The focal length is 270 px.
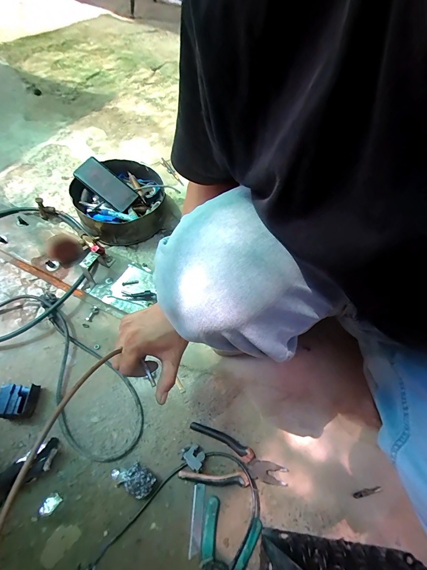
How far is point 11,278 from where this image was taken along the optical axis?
675 mm

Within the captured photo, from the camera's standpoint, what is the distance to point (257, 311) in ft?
0.726

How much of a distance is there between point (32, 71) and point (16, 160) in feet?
2.195

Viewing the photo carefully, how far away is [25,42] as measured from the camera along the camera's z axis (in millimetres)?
1319

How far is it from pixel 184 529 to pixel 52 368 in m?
0.390

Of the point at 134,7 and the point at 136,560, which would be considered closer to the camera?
the point at 136,560

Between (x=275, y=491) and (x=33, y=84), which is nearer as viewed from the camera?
(x=275, y=491)

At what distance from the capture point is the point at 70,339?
0.601 m

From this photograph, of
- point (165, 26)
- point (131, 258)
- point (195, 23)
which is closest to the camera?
point (195, 23)

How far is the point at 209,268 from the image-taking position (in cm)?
21.2

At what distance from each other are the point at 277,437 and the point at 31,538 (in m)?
0.440

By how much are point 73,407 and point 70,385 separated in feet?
0.148

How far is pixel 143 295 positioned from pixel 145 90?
101.7cm

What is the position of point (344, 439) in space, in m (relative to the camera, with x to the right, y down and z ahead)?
(0.258, 0.305, 0.542)

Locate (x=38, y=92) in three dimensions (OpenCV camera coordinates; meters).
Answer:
(-0.714, -0.787, 1.120)

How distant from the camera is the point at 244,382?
23.11 inches

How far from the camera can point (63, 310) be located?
64.5 centimetres

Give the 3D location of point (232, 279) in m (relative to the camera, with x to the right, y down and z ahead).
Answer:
(0.015, -0.004, 0.210)

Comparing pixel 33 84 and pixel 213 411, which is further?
pixel 33 84

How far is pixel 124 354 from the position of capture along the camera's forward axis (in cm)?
35.3

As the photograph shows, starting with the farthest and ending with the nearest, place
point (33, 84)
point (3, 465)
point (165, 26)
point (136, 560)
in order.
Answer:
point (165, 26) → point (33, 84) → point (3, 465) → point (136, 560)

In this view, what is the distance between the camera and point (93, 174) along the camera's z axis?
722 millimetres

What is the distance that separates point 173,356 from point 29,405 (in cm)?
35.4
